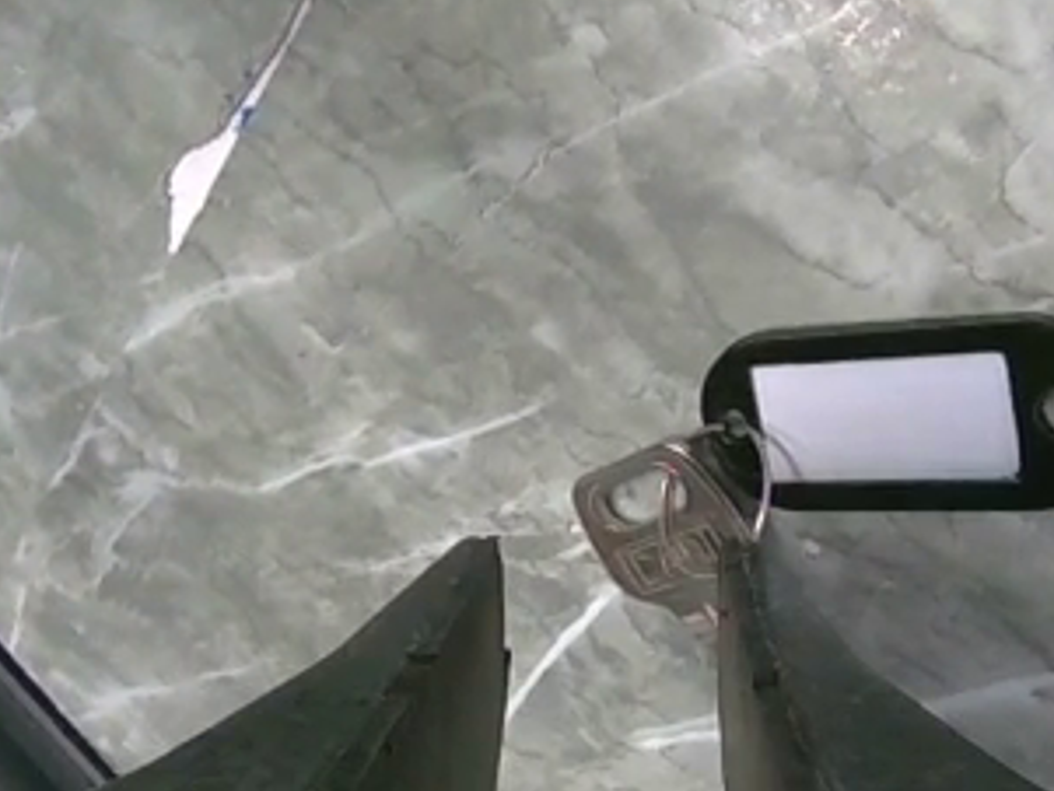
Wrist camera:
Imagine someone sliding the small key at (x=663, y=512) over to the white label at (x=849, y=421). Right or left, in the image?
Right.
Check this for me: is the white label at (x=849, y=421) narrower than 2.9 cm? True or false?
True.
